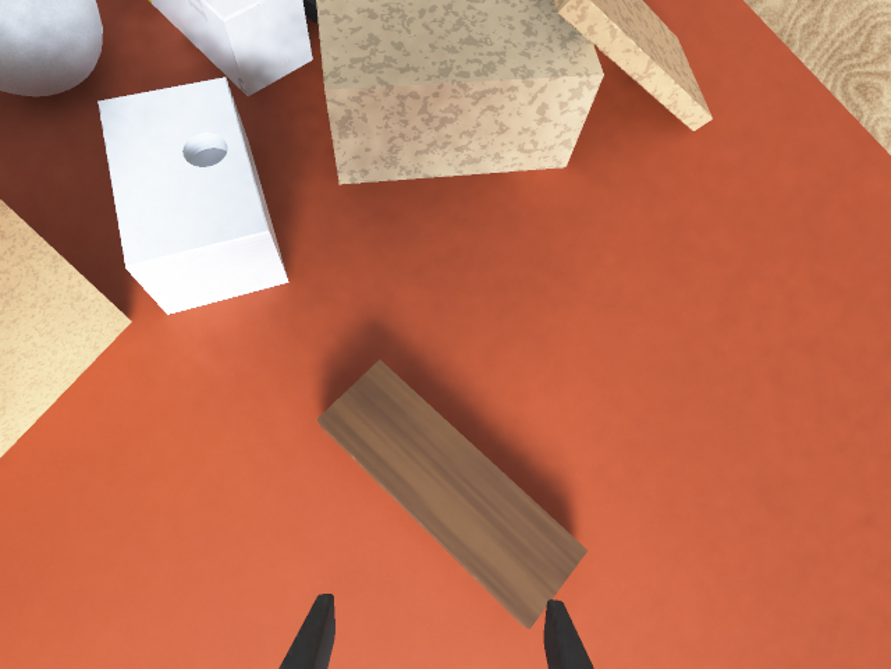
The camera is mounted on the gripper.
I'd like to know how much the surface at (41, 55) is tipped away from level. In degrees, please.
87
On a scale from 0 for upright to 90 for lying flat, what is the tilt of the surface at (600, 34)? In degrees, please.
0
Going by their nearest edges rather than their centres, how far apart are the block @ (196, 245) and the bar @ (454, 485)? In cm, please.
4.8
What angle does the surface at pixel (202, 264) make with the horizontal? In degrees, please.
90
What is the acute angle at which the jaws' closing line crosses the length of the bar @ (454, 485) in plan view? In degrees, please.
41
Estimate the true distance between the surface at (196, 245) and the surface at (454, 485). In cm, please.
10.8
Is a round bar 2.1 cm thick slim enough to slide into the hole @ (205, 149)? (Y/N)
N
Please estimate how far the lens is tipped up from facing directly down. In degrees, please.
24
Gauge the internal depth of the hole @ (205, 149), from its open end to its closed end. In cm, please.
0.7
